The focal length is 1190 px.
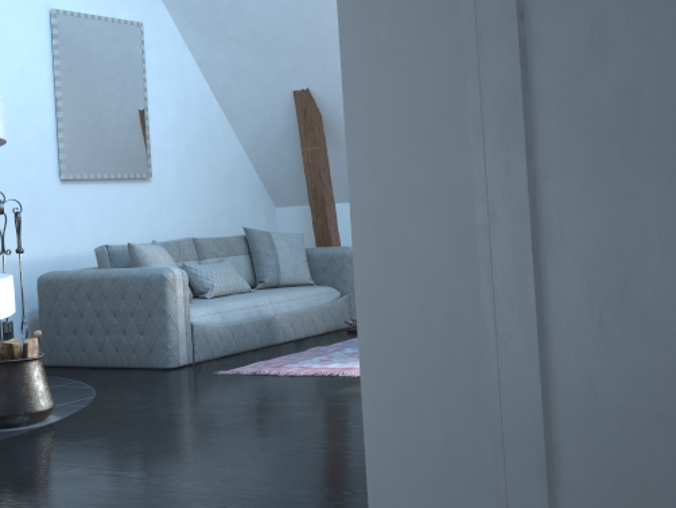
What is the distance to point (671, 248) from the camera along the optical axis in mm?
1075

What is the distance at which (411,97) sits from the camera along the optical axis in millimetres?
1801

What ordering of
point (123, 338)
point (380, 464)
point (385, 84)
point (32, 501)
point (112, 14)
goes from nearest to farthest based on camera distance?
point (385, 84)
point (380, 464)
point (32, 501)
point (123, 338)
point (112, 14)

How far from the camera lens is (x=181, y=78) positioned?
9.44 meters

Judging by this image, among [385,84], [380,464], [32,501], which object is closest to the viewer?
[385,84]

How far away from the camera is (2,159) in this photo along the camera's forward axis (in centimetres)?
778

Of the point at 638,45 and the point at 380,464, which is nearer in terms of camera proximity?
the point at 638,45

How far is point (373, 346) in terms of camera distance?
2108mm

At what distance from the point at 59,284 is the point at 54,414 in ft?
6.33

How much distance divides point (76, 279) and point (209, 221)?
2296 millimetres

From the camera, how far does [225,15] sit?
9.14 meters

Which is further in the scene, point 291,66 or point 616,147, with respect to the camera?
point 291,66

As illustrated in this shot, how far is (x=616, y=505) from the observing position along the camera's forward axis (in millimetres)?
1227

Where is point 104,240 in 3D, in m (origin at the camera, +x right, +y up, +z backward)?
(-1.69, 0.10, -8.61)

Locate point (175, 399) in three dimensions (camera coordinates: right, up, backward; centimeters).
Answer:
(-81, -73, -600)

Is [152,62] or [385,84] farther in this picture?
[152,62]

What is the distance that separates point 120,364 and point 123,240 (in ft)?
5.35

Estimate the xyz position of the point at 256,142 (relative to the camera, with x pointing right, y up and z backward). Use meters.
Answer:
(-0.69, 0.95, -10.04)

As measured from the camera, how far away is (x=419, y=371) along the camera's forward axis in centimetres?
186

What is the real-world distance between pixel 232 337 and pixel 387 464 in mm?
5709

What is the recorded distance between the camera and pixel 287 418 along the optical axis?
17.3 feet

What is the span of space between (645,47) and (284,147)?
8933 millimetres

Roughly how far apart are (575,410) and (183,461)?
3321 millimetres
